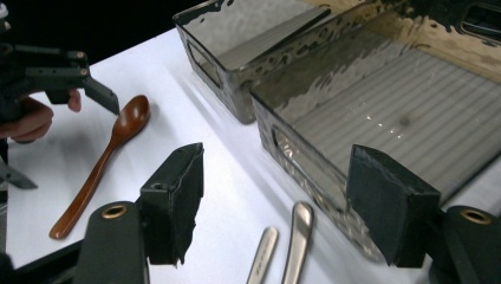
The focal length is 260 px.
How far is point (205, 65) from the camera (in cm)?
34.6
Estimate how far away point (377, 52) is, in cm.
31.1
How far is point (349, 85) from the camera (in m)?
0.303
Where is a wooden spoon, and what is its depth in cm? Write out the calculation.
Pixel: (99, 165)
Edges: (50, 235), (147, 98)
Span in the image = sqrt((147 - 50)^2 + (235 - 98)^2) = 168 px
Physical span ≈ 17.8 cm
Depth = focal length * physical span / span in the image = 260 * 17.8 / 168 = 27.5 cm
